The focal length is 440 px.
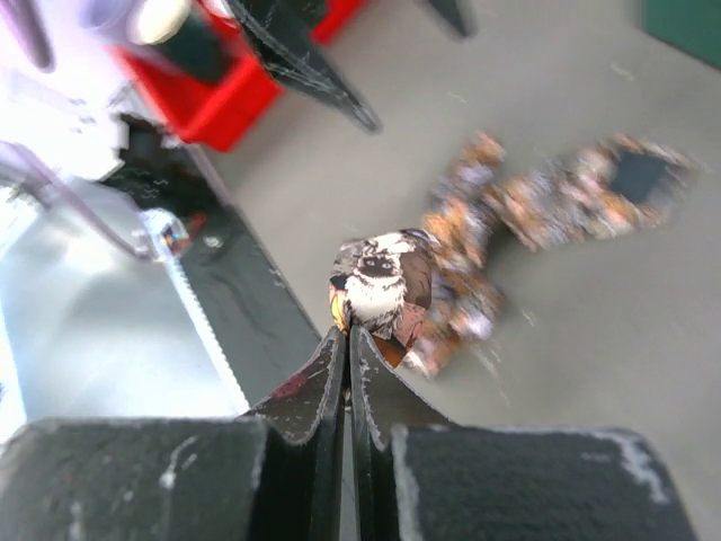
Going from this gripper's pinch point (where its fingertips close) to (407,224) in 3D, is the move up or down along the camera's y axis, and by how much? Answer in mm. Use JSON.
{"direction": "up", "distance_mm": 73}

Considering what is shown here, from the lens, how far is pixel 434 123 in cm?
48.9

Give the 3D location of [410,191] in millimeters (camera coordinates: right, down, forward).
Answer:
(55, -91, 482)

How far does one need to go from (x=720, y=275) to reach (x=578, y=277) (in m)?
0.103

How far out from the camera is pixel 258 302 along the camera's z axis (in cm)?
53.1

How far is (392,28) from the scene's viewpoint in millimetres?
544

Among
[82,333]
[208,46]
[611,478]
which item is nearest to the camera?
[611,478]

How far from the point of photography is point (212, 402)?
527 millimetres

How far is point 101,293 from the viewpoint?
0.660 metres

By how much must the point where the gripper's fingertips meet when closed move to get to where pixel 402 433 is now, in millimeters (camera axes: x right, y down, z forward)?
(7, -8, -114)

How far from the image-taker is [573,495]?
3.1cm

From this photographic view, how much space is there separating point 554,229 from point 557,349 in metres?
0.111

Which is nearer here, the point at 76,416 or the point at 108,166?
the point at 108,166

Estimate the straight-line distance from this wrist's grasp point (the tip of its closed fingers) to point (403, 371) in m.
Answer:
0.304

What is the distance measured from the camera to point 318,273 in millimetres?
508

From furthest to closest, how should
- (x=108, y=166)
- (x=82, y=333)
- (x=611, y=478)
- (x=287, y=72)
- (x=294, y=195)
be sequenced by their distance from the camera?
(x=82, y=333), (x=294, y=195), (x=108, y=166), (x=287, y=72), (x=611, y=478)

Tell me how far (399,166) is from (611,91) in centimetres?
21.7

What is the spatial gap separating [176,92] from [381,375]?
0.663m

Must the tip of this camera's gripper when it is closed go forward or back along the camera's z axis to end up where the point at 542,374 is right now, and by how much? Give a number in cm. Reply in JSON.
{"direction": "forward", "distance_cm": 23.8}

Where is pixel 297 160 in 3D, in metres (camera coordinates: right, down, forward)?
(-0.079, -0.144, 0.559)

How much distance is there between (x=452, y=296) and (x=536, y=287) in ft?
0.253

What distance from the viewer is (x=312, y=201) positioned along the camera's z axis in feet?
1.755

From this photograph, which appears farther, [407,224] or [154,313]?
[154,313]

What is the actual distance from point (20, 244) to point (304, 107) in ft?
1.966

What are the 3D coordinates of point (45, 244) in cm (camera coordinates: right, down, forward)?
(-54.2, -5.2, 75.2)

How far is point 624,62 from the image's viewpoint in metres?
0.417

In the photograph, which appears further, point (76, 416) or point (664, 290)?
point (76, 416)
